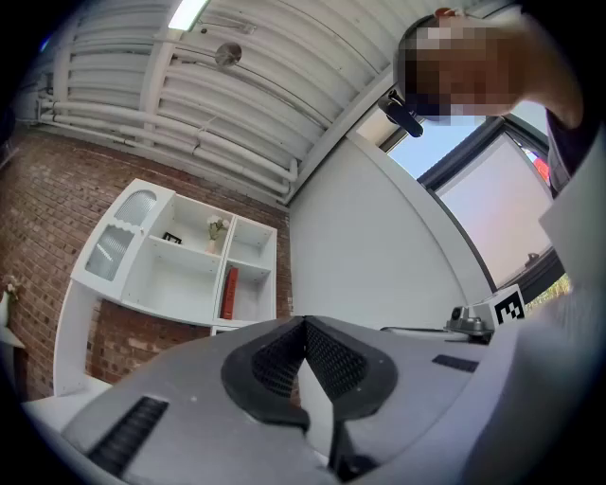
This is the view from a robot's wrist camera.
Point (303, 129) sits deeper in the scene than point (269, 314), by 605 mm.
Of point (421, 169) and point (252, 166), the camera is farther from point (252, 166).
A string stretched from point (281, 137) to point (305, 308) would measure 1699 mm.
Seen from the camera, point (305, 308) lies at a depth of 976 mm.
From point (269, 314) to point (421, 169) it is 1596 mm.
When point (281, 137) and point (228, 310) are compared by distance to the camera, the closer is point (228, 310).
